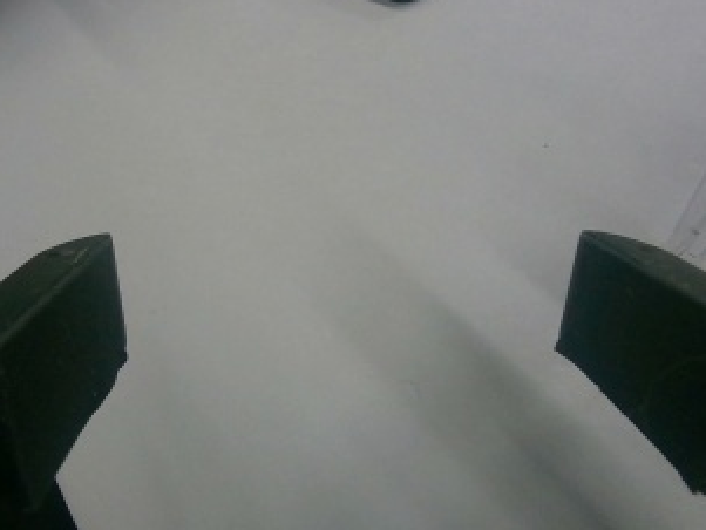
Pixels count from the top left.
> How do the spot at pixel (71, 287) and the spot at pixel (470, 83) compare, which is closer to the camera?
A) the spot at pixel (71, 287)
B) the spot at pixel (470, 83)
A
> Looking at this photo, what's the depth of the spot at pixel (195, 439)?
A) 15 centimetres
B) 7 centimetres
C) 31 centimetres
A
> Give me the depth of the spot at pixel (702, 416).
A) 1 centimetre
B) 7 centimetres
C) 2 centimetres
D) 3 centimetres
B
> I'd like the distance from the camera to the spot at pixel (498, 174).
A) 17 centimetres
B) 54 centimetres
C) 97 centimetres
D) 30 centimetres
A
